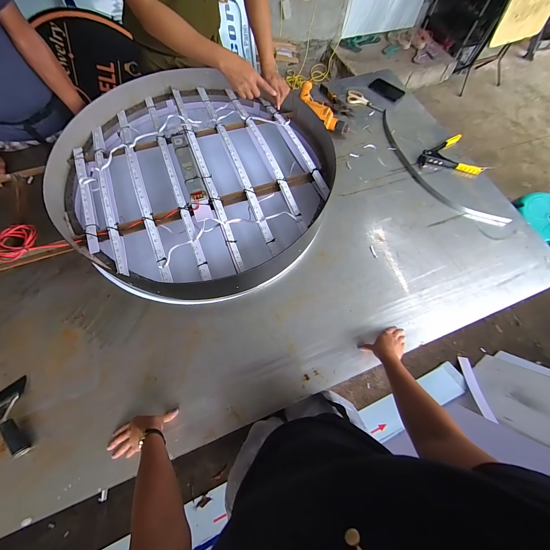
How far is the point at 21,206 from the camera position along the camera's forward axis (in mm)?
795

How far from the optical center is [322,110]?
3.585 feet

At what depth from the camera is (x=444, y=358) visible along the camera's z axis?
148.2 cm

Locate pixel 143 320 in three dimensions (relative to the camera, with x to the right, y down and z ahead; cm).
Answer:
(-39.4, 13.5, 75.8)

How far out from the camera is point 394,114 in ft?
4.072

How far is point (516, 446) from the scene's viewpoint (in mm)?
1012

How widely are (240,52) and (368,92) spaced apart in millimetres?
1039

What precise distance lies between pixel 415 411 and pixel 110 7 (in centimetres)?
225.7

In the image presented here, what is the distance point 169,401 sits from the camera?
0.673 metres

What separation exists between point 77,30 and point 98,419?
1.890 meters

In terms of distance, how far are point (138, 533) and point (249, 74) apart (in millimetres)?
1116

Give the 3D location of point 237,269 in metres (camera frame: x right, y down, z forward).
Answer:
(-0.106, -0.015, 0.723)

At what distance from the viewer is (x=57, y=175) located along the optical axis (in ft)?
2.635

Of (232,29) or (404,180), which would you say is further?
(232,29)

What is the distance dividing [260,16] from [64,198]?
91.6cm

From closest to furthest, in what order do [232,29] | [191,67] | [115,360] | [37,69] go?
[115,360], [37,69], [191,67], [232,29]

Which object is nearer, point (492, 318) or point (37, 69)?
point (37, 69)

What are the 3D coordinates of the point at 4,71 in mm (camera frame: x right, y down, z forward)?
(-855, -645, 802)

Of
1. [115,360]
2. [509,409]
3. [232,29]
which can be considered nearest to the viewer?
[115,360]

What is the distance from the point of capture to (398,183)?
3.391 ft

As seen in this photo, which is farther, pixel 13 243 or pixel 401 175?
pixel 401 175

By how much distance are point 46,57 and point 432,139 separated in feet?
4.906

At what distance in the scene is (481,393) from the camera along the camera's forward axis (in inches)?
51.31
